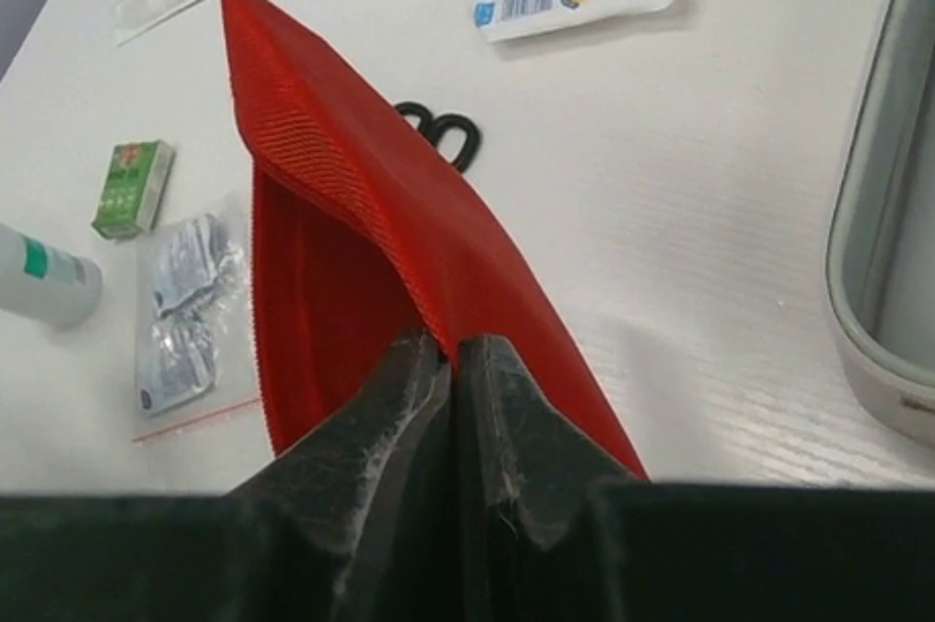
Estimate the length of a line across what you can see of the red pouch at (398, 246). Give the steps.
Real size ≈ 5.6 cm
Opposite edges: (254, 330), (481, 199)
Size in pixels = sqrt((481 - 254)^2 + (330 - 199)^2) = 262 px
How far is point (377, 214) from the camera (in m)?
0.16
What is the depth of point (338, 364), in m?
0.18
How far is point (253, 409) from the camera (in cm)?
44.1
